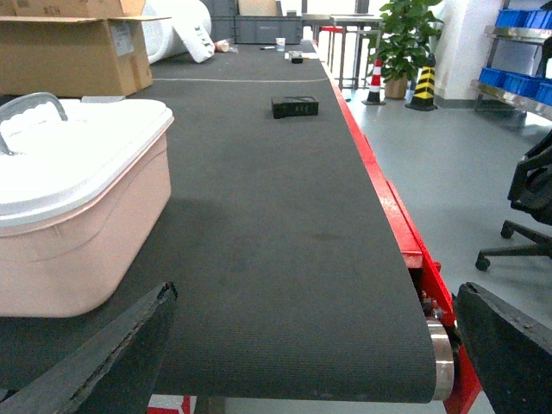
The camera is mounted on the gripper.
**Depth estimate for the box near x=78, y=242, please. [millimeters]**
About 312 millimeters.

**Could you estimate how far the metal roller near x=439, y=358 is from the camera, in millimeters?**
Maybe 345 millimeters.

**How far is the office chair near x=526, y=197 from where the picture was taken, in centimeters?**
About 143.2 centimeters from the camera.

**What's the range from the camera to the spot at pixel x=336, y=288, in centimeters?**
It's 40.5 centimeters away.

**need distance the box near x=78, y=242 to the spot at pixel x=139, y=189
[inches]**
About 5.0 inches, straight-line.

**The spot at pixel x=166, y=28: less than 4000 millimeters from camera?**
Yep

